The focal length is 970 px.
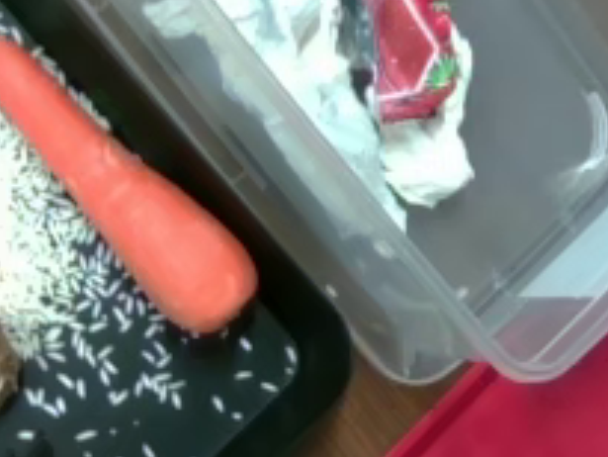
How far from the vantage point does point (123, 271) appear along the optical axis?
390 millimetres

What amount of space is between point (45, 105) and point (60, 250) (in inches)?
2.12

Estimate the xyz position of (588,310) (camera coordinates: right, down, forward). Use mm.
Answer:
(99, 29, 326)

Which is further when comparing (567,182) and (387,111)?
(567,182)

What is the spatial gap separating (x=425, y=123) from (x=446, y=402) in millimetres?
119

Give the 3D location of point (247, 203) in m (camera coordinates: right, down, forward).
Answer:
(-0.020, -0.010, 0.401)

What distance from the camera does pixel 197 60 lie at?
38.3cm

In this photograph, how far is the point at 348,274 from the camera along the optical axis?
402 millimetres

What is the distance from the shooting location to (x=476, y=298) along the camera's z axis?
0.423 meters

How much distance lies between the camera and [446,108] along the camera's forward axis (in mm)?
410

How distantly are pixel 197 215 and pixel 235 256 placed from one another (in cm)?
2.0

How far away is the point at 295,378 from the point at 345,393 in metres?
0.023

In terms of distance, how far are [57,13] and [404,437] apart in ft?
0.700

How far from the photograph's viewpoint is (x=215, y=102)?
1.267 ft

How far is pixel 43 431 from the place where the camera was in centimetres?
37.6

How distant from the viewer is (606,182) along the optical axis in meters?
0.446

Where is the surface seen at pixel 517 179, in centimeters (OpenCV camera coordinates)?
(9.9, -2.2, 43.9)

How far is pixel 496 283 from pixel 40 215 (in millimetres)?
187

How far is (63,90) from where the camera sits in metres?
0.381
